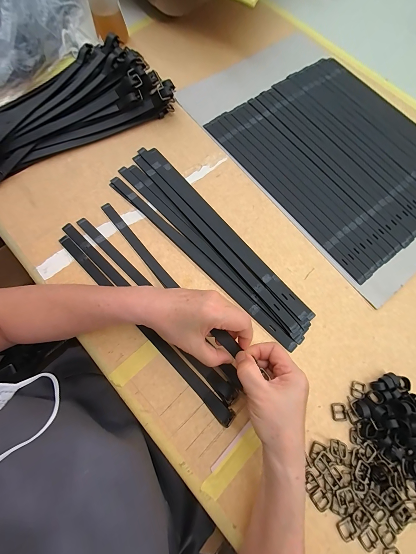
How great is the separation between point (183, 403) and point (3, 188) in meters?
0.452

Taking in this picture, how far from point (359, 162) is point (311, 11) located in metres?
0.725

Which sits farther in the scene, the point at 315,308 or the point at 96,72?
the point at 96,72

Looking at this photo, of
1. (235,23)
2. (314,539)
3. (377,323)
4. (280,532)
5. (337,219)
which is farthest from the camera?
(235,23)

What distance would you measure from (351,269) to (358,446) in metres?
0.252

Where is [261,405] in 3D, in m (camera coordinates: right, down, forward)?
(0.055, 0.133, 0.247)

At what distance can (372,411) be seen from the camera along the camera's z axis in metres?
0.317

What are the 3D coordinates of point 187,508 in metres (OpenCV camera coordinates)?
(-0.032, 0.374, 0.387)

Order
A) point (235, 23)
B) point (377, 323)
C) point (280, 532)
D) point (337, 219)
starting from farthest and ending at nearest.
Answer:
1. point (235, 23)
2. point (337, 219)
3. point (377, 323)
4. point (280, 532)

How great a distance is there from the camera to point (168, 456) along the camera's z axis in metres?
0.300

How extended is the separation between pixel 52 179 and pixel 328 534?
2.098 feet

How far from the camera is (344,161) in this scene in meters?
0.478

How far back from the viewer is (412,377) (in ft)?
1.147

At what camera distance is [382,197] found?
446 mm

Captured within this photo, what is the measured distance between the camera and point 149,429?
0.308 m

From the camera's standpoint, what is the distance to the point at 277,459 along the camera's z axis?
0.238m

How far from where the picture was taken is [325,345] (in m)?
0.360

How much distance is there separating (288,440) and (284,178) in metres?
0.416

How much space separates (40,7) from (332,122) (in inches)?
24.78

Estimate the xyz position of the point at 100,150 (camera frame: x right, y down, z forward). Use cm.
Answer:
(-19.8, -23.5, 44.5)

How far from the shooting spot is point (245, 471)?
0.300 meters

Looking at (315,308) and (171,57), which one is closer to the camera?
(315,308)

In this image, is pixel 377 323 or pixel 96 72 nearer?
pixel 377 323
